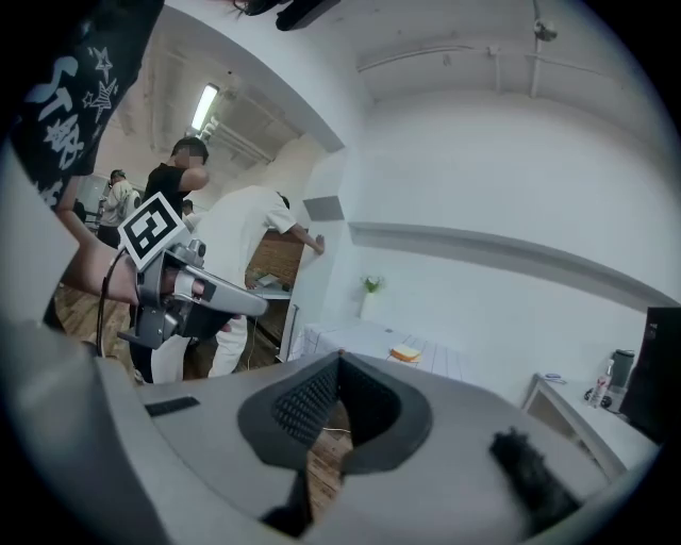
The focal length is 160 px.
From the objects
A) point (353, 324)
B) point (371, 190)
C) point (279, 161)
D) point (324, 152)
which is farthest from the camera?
point (279, 161)

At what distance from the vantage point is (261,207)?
80.8 cm

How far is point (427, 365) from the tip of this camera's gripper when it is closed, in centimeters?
71.5

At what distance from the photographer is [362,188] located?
4.135ft

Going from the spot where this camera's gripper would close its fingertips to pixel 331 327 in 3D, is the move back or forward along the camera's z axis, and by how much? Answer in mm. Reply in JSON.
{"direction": "forward", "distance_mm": 727}

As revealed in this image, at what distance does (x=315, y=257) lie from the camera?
1380mm

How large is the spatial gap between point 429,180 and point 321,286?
3.723ft

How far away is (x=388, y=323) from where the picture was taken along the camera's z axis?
1.13m

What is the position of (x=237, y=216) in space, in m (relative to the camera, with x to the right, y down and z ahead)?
(-0.531, -0.282, 0.715)

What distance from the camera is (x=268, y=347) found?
184.1 centimetres

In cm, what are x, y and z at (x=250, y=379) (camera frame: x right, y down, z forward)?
(-4.5, 5.4, 6.5)

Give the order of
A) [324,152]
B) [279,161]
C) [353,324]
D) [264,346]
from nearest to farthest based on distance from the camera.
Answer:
1. [353,324]
2. [324,152]
3. [264,346]
4. [279,161]

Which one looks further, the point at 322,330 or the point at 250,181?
the point at 250,181

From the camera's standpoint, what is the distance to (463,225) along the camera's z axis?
31.63 inches

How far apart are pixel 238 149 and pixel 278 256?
245.9 cm

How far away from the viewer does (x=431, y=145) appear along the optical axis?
96.8 centimetres

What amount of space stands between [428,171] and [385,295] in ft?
3.18

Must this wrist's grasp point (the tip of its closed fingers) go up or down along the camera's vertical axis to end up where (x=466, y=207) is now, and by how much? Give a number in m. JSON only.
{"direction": "up", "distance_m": 0.451}

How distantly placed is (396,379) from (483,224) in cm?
109.2

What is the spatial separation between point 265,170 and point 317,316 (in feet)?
9.85

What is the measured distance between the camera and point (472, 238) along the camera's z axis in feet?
2.84

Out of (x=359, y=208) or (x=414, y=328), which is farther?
(x=359, y=208)

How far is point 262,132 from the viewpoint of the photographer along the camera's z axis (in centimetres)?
217.8

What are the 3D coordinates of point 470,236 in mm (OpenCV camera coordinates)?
(818, -221, 845)

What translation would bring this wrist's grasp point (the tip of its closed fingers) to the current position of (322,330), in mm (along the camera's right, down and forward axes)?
(-85, 235, 649)

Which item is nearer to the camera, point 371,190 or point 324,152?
point 371,190

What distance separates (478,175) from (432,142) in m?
0.47
